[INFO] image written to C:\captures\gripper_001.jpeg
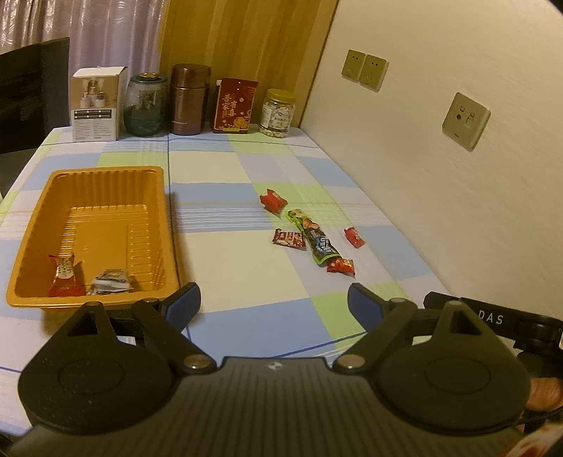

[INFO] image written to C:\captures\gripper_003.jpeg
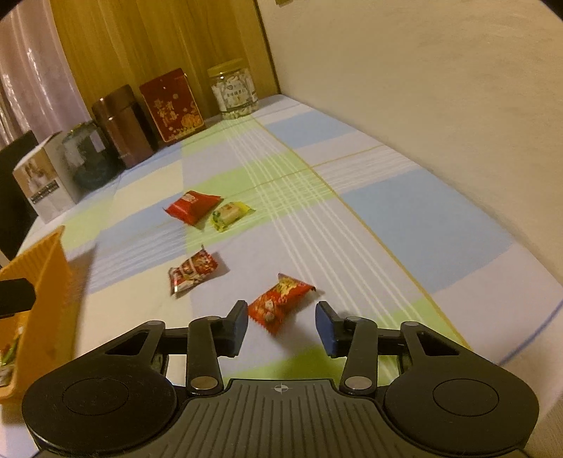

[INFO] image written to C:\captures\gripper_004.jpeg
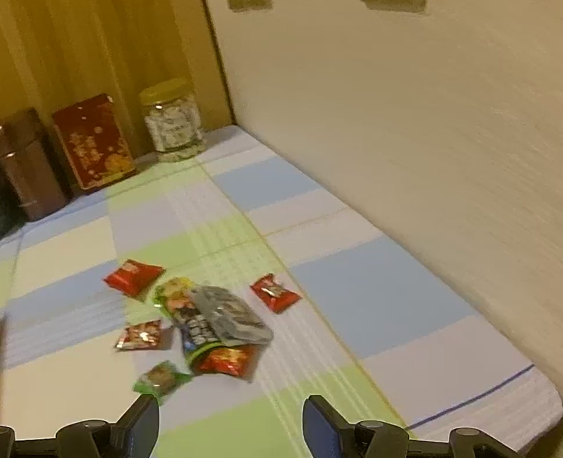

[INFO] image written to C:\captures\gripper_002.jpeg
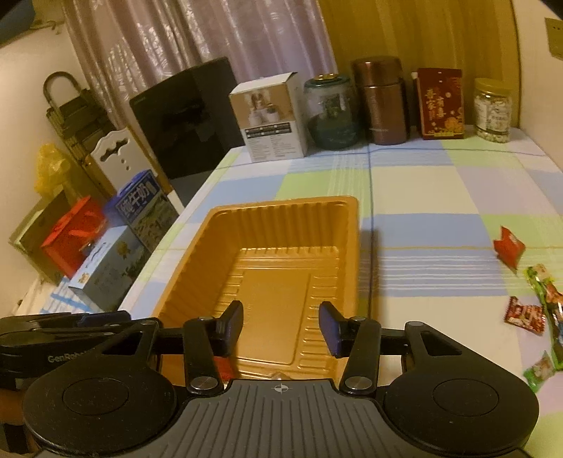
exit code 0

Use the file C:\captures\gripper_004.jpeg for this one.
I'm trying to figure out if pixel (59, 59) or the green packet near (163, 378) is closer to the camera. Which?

the green packet near (163, 378)

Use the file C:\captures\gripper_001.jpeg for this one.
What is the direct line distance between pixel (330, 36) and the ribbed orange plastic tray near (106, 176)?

0.783 metres

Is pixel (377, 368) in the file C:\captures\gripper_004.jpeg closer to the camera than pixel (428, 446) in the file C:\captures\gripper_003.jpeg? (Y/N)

N

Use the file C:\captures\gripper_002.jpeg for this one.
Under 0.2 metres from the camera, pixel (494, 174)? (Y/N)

N

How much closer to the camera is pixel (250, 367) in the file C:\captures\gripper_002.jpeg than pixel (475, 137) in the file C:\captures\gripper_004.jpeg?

0.048 metres

